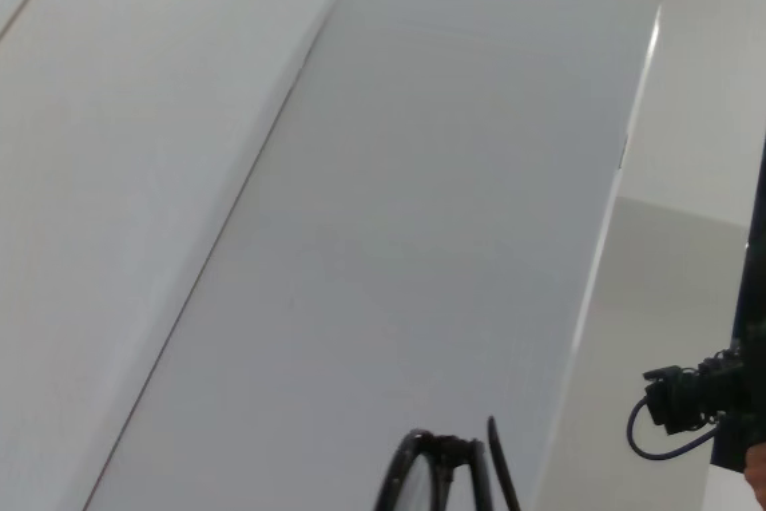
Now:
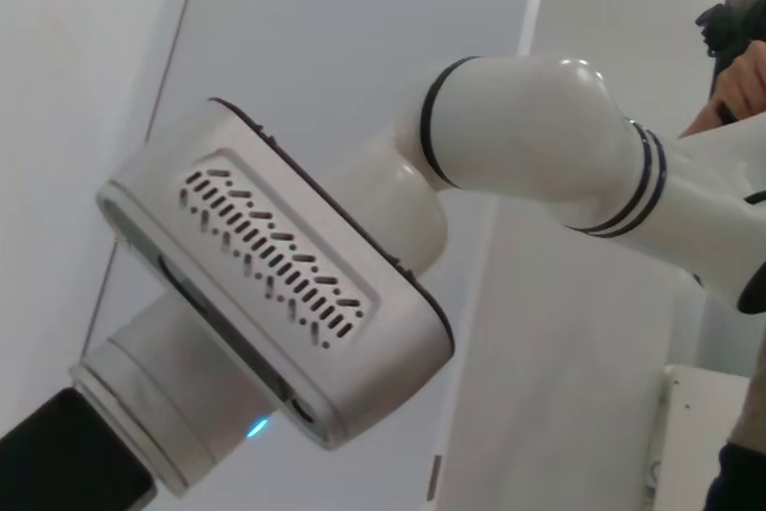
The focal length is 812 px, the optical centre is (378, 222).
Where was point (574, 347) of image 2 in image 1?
out of view
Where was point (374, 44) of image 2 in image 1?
[419, 291]
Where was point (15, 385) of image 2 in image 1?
out of view
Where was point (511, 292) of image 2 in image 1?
out of view
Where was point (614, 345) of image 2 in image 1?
out of view
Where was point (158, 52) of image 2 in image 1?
[186, 268]
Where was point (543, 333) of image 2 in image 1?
out of view
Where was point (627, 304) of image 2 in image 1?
out of view
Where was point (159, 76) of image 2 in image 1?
[182, 293]
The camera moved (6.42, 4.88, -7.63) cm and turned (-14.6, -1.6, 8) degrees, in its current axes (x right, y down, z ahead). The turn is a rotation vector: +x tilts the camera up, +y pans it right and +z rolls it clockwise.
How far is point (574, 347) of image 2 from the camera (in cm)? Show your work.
In image 1: out of view, so can't triangulate
Depth ≈ 181.8 cm
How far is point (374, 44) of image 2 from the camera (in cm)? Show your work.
In image 1: (419, 291)
Lens distortion: small
Without the rotation = (419, 291) rotated by (14.6, 1.6, -8) degrees = (437, 75)
Parallax in x = 437 - 374 = 63 px
Pixels from centre = 437 - 378 = 59 px
Depth = (focal length × move right - pixels from centre × move ahead) / parallax = (812 × 6.42 - 59 × (-7.63)) / 63 = (5213.04 - (-450.17)) / 63 = 5663.21 / 63 = 89.9 cm
